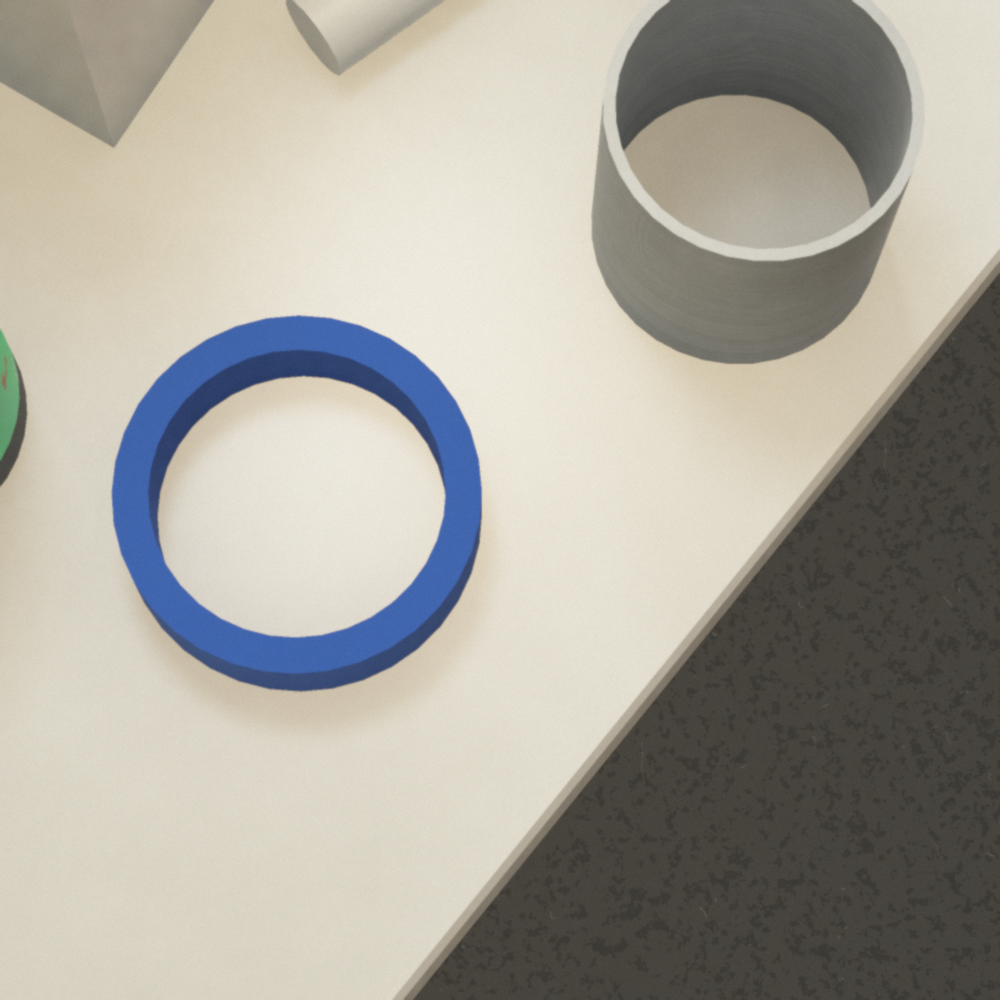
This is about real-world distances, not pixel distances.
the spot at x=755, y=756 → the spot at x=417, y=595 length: 73.5 cm
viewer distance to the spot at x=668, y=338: 80.1 cm
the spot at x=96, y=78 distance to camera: 77.6 cm
